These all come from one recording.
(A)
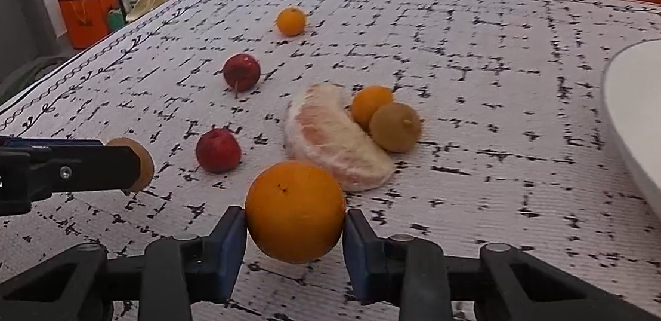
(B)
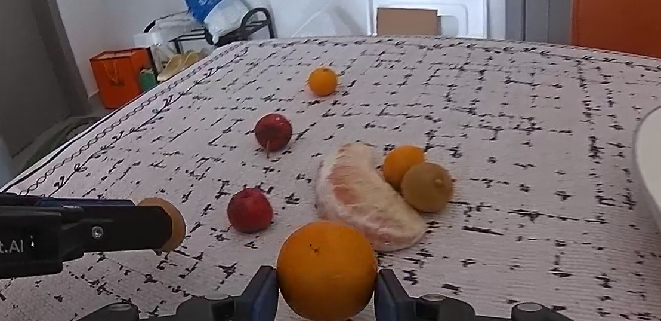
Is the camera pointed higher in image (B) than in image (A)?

yes

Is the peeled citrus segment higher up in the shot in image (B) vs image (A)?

no

